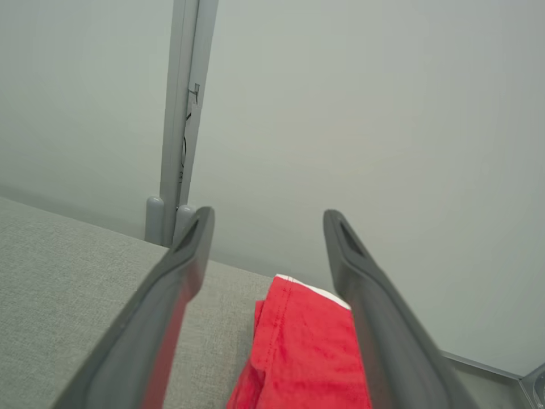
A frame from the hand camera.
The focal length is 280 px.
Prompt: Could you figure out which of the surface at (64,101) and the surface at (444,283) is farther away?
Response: The surface at (444,283), by depth.

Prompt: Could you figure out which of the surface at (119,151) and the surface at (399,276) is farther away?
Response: The surface at (399,276), by depth.

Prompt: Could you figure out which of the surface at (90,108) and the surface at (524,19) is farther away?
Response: The surface at (90,108), by depth.

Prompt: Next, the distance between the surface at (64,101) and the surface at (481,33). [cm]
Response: It comes to 73.8 cm.

